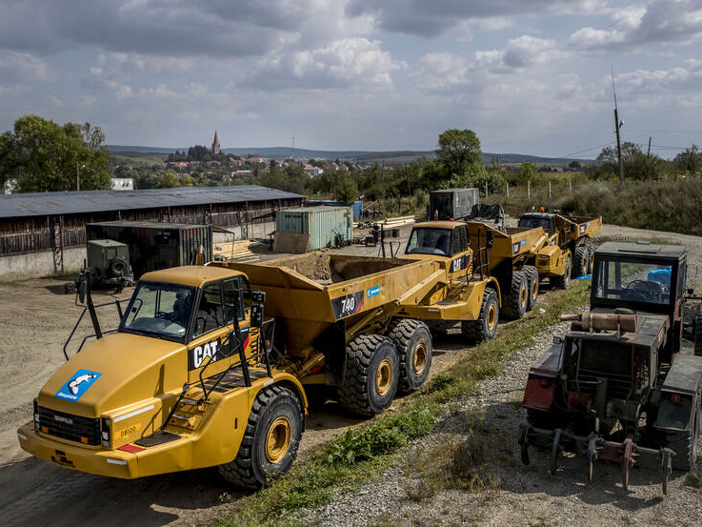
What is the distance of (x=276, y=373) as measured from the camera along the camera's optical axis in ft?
26.0

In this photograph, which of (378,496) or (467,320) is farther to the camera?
(467,320)

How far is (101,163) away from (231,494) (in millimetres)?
59935

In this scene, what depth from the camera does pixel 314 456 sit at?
836cm

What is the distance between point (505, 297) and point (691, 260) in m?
12.5

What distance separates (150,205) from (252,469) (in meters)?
27.5

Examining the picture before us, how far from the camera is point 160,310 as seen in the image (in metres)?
7.51

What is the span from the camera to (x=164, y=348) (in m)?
6.99

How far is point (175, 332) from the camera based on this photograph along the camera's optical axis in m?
7.25

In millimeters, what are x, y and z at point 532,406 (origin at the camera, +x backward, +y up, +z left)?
(-7569, -1848, -2352)

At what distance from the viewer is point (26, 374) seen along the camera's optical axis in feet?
42.1

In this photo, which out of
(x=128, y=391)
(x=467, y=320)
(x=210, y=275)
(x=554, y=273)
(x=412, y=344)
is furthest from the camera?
(x=554, y=273)

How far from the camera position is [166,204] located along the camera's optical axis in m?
32.9

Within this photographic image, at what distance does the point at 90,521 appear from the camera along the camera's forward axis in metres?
6.91

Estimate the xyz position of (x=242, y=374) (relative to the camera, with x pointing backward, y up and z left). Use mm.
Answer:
(-7651, -1454, 1429)

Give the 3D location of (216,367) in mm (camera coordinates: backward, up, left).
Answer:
(-7619, -1361, 1761)

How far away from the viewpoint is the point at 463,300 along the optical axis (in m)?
12.9

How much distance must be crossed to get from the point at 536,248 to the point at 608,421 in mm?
10993

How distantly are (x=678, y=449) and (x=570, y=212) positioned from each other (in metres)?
35.1

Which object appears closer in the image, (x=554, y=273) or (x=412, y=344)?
(x=412, y=344)

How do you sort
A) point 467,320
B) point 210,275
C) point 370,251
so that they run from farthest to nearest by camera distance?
1. point 370,251
2. point 467,320
3. point 210,275

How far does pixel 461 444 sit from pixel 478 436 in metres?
0.47

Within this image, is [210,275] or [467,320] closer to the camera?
[210,275]
